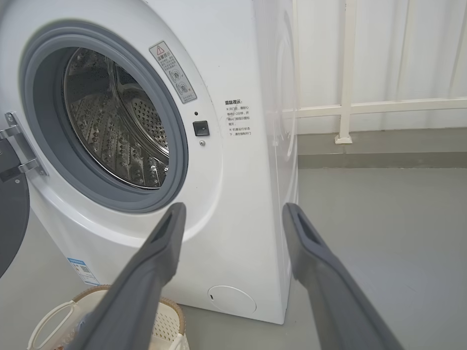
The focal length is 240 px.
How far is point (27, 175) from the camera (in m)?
0.482
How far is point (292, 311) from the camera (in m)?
0.527
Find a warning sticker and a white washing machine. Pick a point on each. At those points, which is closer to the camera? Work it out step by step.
Warning sticker: at (161, 52), depth: about 29.8 cm
White washing machine: at (152, 141), depth: about 71.8 cm
Depths: 29.8 < 71.8
Closer: warning sticker
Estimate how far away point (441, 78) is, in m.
0.836
